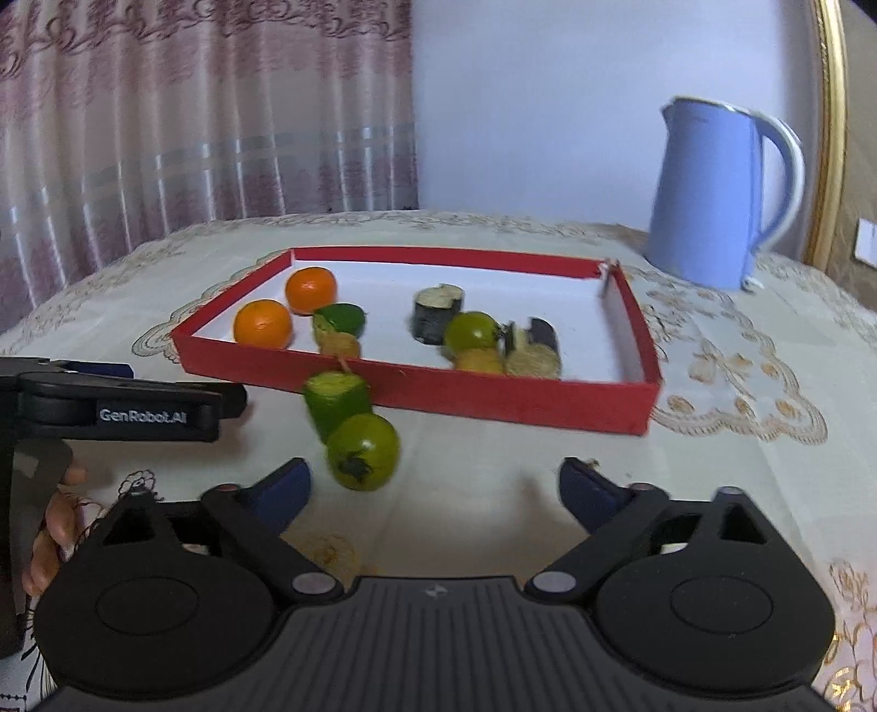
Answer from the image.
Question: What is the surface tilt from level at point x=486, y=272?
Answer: 67 degrees

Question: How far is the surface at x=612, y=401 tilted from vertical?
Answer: 3 degrees

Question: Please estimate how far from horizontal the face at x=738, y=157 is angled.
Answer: 87 degrees

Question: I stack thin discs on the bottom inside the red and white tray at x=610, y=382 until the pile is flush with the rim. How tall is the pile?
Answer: 3.2 centimeters

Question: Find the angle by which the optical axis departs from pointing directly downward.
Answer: 58 degrees

